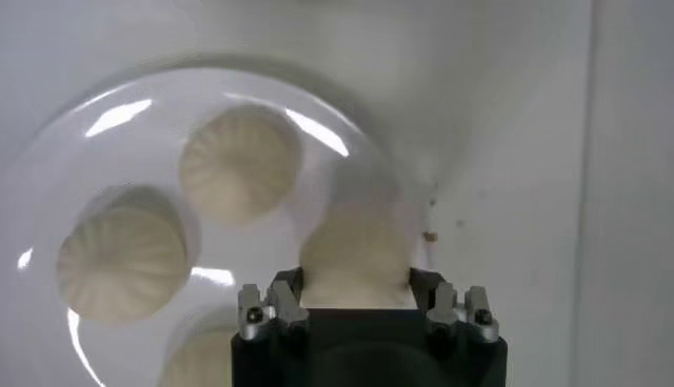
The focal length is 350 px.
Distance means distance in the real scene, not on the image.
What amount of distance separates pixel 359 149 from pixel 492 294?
189 mm

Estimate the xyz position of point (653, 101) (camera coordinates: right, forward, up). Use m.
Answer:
(0.305, 0.334, 0.091)

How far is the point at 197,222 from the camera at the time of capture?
10.90 inches

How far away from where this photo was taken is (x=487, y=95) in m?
0.33

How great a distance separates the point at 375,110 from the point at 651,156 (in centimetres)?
28.2

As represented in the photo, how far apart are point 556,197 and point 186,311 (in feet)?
1.17

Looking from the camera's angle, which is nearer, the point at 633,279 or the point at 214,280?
the point at 214,280

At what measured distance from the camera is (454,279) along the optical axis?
1.050 feet

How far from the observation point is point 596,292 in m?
0.34

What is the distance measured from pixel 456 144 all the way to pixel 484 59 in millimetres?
89

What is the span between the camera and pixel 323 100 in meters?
0.30

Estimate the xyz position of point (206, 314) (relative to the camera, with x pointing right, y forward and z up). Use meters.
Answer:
(-0.108, 0.277, -0.097)

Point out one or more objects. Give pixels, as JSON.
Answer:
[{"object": "baozi", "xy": [356, 258]}]

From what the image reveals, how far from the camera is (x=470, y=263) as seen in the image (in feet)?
1.06

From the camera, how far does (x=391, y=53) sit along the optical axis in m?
0.31

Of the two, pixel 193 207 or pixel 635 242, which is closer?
pixel 193 207

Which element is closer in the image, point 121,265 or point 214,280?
point 121,265

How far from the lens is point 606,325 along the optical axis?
0.34 meters
